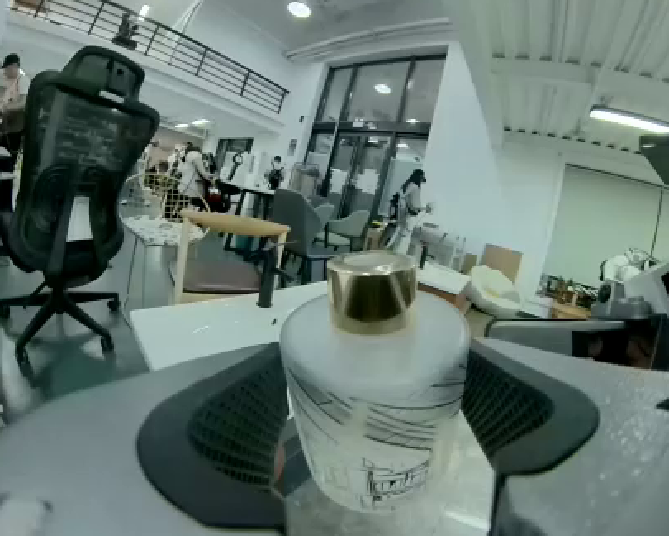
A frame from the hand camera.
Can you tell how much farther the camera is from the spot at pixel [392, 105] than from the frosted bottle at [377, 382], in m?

4.30 metres

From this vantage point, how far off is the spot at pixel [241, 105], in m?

4.99 metres

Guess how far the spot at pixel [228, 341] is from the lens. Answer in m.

0.56 metres

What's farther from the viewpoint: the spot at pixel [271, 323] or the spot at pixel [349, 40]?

the spot at pixel [349, 40]

